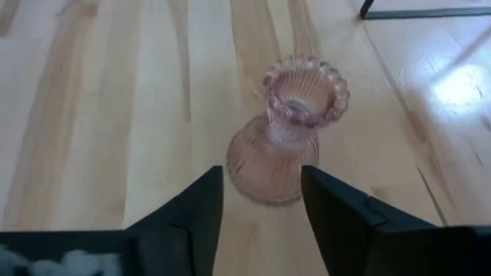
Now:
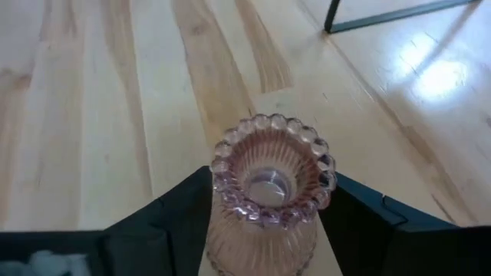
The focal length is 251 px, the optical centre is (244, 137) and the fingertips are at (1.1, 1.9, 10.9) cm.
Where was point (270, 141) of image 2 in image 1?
[304, 78]
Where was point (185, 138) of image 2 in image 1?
[222, 86]
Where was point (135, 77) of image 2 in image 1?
[186, 25]
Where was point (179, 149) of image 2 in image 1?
[217, 93]
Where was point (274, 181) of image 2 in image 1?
[302, 105]
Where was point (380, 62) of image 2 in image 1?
[404, 54]
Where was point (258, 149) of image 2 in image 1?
[294, 83]
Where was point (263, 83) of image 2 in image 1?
[296, 53]
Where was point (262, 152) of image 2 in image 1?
[297, 86]
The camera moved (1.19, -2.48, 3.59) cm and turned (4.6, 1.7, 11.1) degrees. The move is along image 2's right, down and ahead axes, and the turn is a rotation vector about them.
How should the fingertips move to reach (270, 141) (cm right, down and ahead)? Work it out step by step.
Match in image 1: (304, 78)
Lens distortion: small
With the camera's turn undone = (304, 78) rotated by (-4.6, -1.7, -11.1) degrees = (285, 90)
Shift in y = 90 - 141 = -51 px
Pixels from centre = 90 - 137 = -47 px
Depth = (focal length × move down - pixels from centre × move ahead) / shift = (251 × (-2.48) - (-47) × 3.59) / (-51) = (-622.48 - (-168.73)) / (-51) = -453.75 / (-51) = 8.9 cm
Right of the camera = (x - centre x) × depth / focal length = (270 - 244) × 8.9 / 251 = 0.9 cm
Down from the camera = (y - centre y) × depth / focal length = (141 - 137) × 8.9 / 251 = 0.1 cm
Offset = (right, down, depth) - fingertips = (0.9, 0.1, 8.9) - (1.1, 1.9, 10.9) = (-0.2, -1.8, -2.0) cm
Between the fingers? no
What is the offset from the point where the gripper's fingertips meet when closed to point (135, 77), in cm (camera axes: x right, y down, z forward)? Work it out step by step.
Match in image 1: (186, 25)
Lens distortion: small
With the camera's turn undone = (186, 25) rotated by (-4.6, -1.7, -11.1) degrees = (162, 61)
Shift in x = 162 - 135 = 27 px
Pixels from centre = 162 - 244 = -82 px
Depth = (focal length × move right - pixels from centre × move ahead) / shift = (251 × 1.19 - (-82) × 3.59) / 27 = (298.69 - (-294.38)) / 27 = 593.07 / 27 = 22.0 cm
Right of the camera ≈ -9.7 cm
Down from the camera ≈ -5.3 cm
Offset = (right, down, depth) - fingertips = (-9.7, -5.3, 22.0) - (1.1, 1.9, 10.9) = (-10.8, -7.2, 11.1) cm
Between the fingers? no
